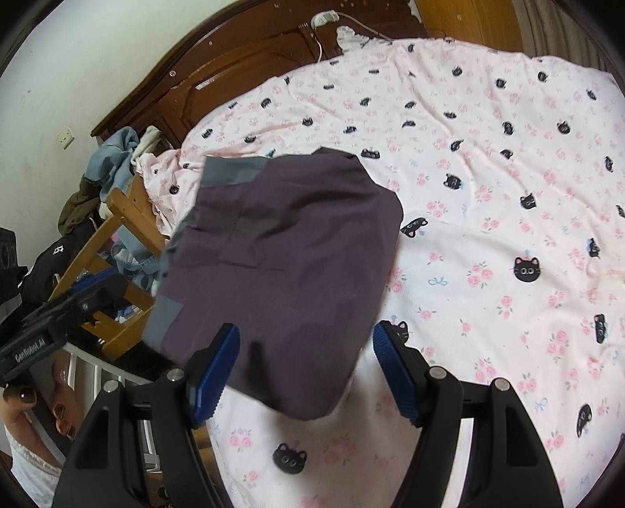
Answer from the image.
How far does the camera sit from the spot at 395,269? ~23.4 centimetres
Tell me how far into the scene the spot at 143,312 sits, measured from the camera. ~54.0 centimetres
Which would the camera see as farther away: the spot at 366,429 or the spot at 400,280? The spot at 400,280
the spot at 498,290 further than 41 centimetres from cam No
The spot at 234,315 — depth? ~14.9 centimetres
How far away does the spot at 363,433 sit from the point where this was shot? ~15.0 centimetres
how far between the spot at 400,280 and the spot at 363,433 ~14.6 centimetres
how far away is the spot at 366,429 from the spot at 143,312 ~62.5 centimetres
